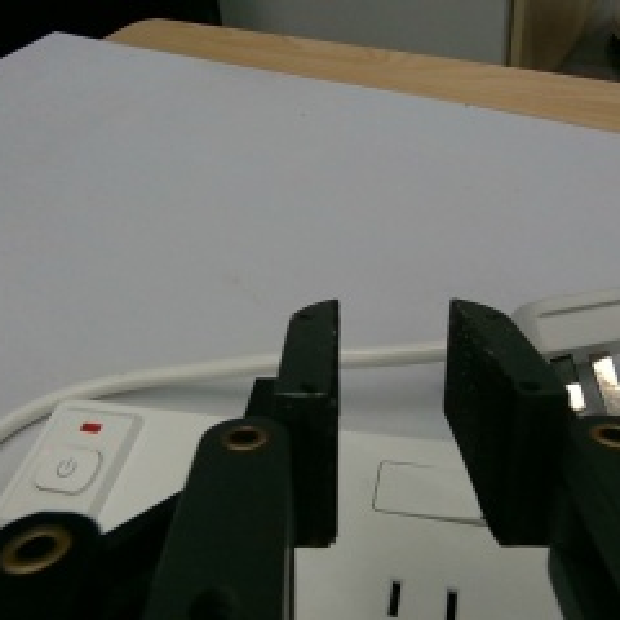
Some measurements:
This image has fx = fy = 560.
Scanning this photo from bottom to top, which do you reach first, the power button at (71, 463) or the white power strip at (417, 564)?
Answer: the white power strip
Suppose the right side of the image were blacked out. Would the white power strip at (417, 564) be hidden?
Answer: yes
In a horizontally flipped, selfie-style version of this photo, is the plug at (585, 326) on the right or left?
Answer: left
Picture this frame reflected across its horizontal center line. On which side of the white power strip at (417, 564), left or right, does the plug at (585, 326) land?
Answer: right
